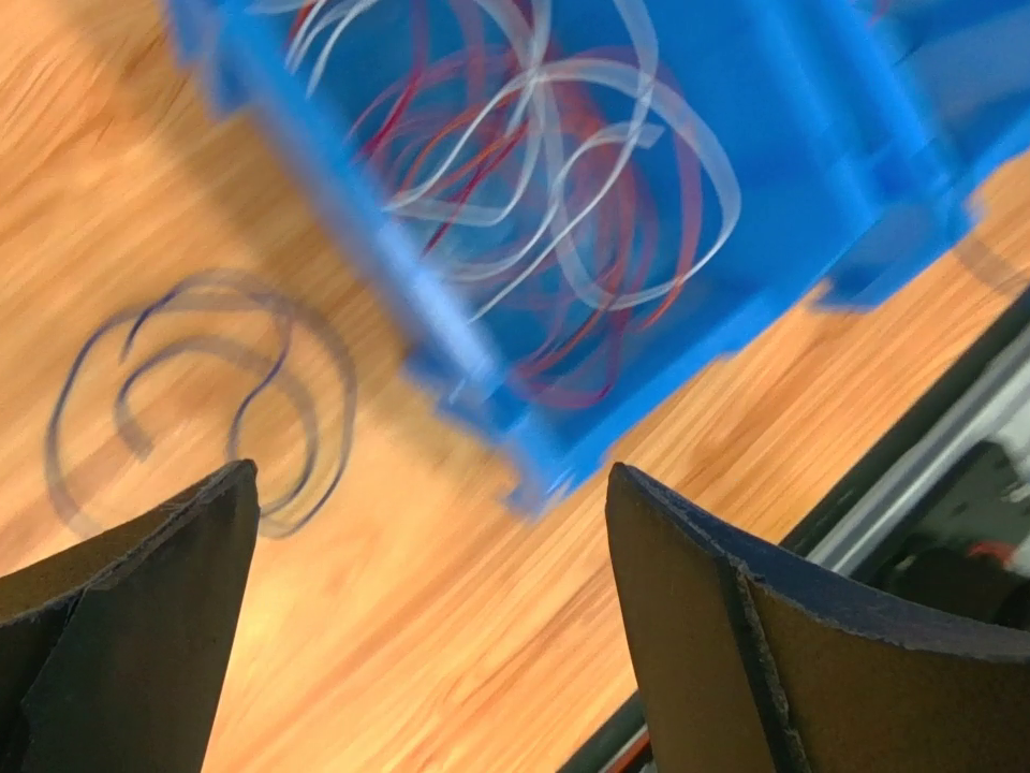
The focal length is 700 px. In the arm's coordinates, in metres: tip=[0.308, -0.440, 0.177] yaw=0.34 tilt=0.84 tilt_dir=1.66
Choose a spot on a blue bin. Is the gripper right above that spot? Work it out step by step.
Blue bin: at (867, 111)
Going straight down, the gripper lands at: (334, 410)
Gap right in the picture ~ 0.168 m
Gap up in the picture ~ 0.111 m
Picture right, in the arm's axes = (cos(yaw), sin(yaw)) = (cos(0.34), sin(0.34)) = (0.943, 0.333)
Picture up, in the arm's axes = (-sin(yaw), cos(yaw)) = (-0.333, 0.943)
Move = gap right * picture right + gap up * picture up = 0.168 * (0.943, 0.333) + 0.111 * (-0.333, 0.943) = (0.121, 0.161) m
Goal = tip + move = (0.308, -0.440) + (0.121, 0.161) = (0.429, -0.279) m
Length of the move = sqrt(0.121**2 + 0.161**2) = 0.201 m
Lined up (within 0.02 m)? 0.201 >= 0.02, so no
